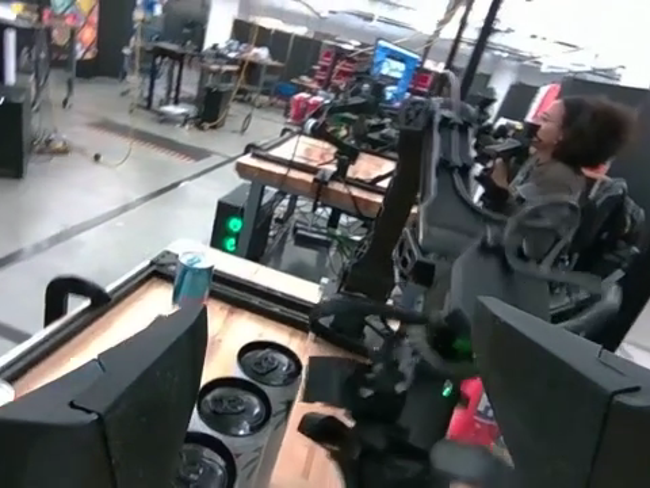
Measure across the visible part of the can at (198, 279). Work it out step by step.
Physical size ≈ 5.2 cm
Edge pixels: (175, 277), (211, 281)
Size in the image = √((211 - 175)² + (281 - 277)²) = 36 px
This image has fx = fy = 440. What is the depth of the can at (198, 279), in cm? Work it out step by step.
Depth = focal length × physical size / size in the image = 440 × 5.2 / 36 = 63.6 cm
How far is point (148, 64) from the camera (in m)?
5.88
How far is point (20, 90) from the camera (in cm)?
342.8
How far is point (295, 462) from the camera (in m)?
0.51
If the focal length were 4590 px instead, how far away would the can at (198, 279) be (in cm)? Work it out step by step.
Depth = focal length × physical size / size in the image = 4590 × 5.2 / 36 = 663.0 cm
